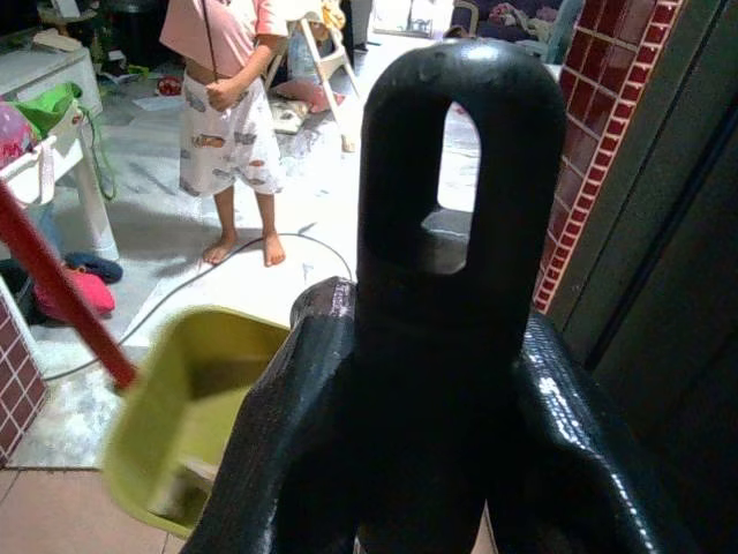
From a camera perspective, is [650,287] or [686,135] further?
[650,287]

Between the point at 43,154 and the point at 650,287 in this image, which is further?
the point at 43,154

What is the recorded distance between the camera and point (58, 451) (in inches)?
35.48

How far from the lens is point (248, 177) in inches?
52.41

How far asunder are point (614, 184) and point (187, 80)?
1056mm

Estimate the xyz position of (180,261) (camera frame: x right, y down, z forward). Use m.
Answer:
(-0.558, -0.034, 1.401)

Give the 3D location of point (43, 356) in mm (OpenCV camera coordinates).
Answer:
(-739, 188, 1074)

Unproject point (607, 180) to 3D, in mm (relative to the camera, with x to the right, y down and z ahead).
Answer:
(295, -114, 581)

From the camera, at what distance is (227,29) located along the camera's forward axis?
1105 millimetres

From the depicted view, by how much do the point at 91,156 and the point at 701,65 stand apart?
4.256 feet

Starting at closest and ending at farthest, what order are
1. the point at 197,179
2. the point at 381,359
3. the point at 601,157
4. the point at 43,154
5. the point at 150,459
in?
the point at 381,359, the point at 150,459, the point at 601,157, the point at 43,154, the point at 197,179

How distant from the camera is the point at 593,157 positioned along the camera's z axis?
1.905 feet

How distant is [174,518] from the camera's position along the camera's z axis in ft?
1.444

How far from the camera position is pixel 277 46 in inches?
46.98

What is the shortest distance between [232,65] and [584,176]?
2.968 ft

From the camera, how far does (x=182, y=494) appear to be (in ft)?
1.526

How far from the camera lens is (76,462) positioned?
0.887 metres

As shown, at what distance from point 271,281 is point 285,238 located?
8.94 inches

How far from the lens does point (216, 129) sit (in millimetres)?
1232

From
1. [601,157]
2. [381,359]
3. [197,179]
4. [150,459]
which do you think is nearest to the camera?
[381,359]

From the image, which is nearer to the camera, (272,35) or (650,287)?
(650,287)

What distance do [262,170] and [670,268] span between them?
40.42 inches

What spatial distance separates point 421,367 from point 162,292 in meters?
1.351
